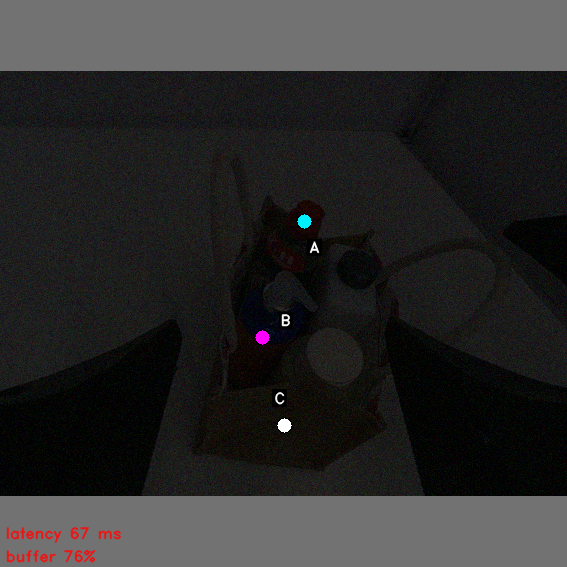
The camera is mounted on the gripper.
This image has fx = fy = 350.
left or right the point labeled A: right
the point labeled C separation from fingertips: 0.183 metres
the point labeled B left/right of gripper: left
